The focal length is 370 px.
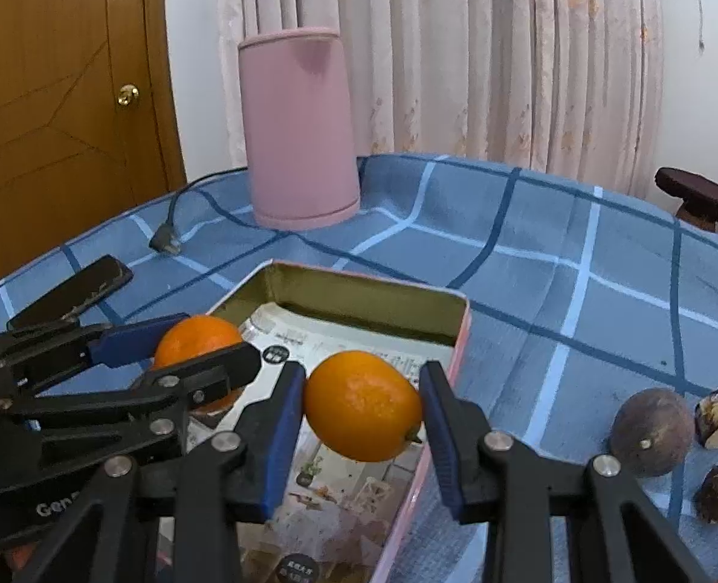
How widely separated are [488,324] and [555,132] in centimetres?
150.5

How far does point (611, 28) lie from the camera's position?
120.0cm

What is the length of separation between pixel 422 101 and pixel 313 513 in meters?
1.235

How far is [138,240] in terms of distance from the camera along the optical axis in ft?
1.269

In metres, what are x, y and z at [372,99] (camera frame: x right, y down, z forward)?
(0.040, -0.564, 0.988)

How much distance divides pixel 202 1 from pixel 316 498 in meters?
1.126

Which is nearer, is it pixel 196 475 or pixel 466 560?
pixel 196 475

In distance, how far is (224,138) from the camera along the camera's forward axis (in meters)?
0.954

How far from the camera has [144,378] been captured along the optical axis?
108mm

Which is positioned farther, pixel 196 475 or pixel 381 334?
pixel 381 334

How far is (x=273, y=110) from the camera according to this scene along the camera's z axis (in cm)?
35.0

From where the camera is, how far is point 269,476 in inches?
2.77

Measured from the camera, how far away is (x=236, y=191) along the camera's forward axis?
1.619ft

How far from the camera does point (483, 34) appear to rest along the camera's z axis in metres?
1.013

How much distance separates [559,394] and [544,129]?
1.437 metres

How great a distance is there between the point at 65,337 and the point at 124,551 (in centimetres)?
12.5

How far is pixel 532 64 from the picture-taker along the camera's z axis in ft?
3.662

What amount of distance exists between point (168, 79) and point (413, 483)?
1117 mm

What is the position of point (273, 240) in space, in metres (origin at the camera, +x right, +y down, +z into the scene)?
(-0.093, -0.055, 0.393)

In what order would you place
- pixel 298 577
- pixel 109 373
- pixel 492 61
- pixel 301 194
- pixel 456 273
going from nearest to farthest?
pixel 298 577, pixel 109 373, pixel 456 273, pixel 301 194, pixel 492 61

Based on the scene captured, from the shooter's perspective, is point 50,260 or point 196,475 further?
point 50,260

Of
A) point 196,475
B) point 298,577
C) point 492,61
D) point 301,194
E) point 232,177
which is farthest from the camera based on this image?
point 492,61

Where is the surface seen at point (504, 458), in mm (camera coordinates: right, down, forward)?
(31, 36, 70)
